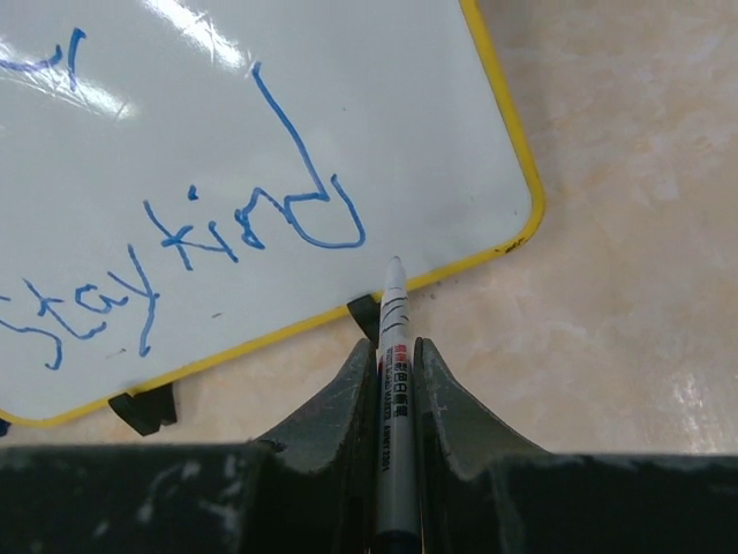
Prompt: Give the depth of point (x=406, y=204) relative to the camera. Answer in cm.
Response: Around 22.6 centimeters.

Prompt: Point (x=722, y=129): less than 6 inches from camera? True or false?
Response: false

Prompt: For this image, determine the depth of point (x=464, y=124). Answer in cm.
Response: Approximately 20.2 centimeters.

